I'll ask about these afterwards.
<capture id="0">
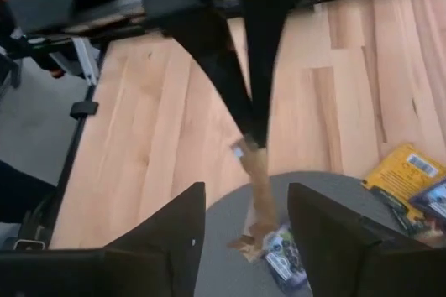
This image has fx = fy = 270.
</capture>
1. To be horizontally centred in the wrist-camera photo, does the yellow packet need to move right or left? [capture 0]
left
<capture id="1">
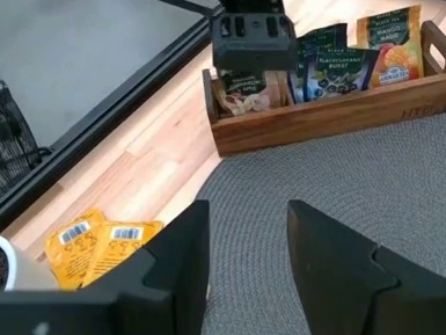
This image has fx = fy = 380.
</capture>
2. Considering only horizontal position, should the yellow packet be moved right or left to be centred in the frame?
right
